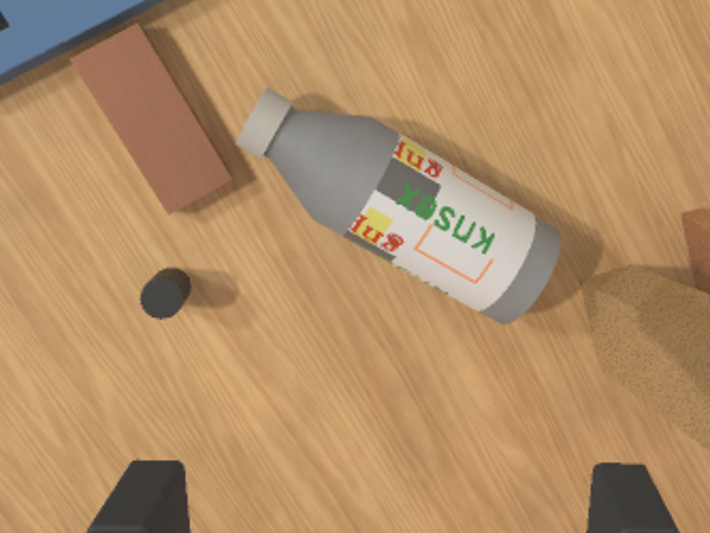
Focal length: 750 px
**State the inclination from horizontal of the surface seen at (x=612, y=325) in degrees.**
90 degrees

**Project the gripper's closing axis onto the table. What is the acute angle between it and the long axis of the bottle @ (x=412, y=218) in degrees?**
30 degrees

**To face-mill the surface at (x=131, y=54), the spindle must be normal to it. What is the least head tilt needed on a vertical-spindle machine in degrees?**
0 degrees

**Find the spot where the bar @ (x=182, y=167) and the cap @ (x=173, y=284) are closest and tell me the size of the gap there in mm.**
28 millimeters

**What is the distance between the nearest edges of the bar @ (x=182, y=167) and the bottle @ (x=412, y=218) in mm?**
13 millimeters

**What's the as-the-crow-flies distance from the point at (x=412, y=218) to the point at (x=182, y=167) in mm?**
113 millimeters

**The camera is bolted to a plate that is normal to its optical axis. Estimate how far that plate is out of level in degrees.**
11 degrees

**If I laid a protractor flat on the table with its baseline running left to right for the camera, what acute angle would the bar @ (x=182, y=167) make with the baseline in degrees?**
60 degrees

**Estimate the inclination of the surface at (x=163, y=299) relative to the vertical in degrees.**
90 degrees

